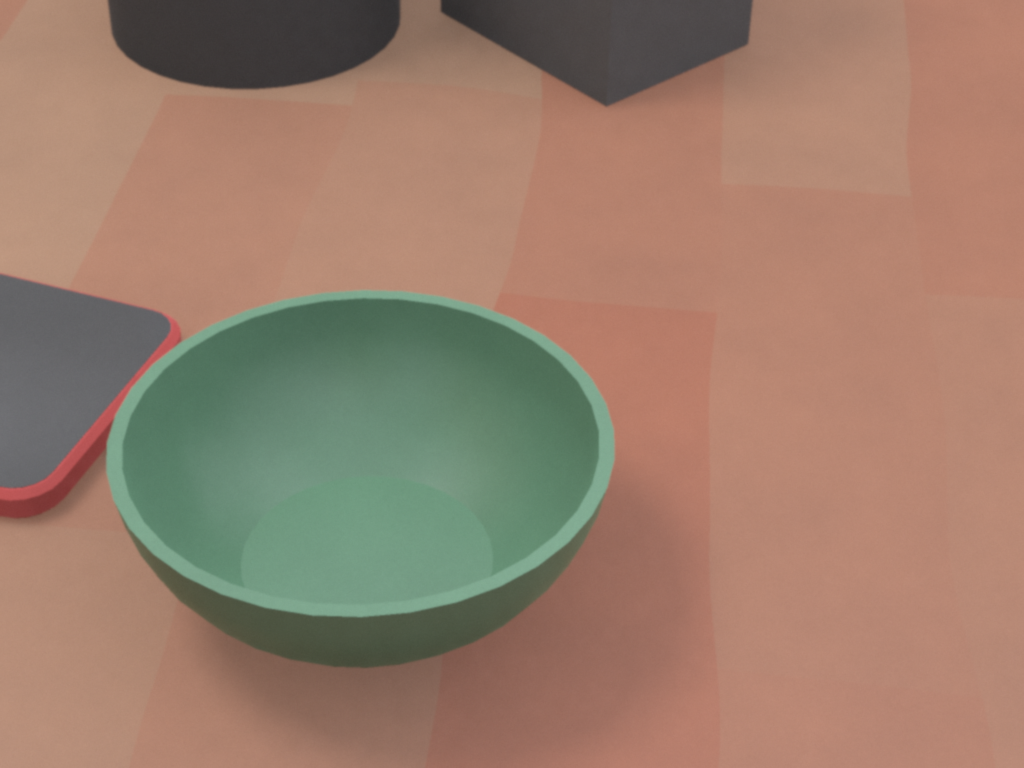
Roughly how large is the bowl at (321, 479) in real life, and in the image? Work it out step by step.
Actual size ≈ 9.5 cm
Opposite edges: (108, 479), (609, 479)
Apparent size = 609 − 108 = 501 px
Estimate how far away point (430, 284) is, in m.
0.479
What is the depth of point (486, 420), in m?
0.412
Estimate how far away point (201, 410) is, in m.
0.402
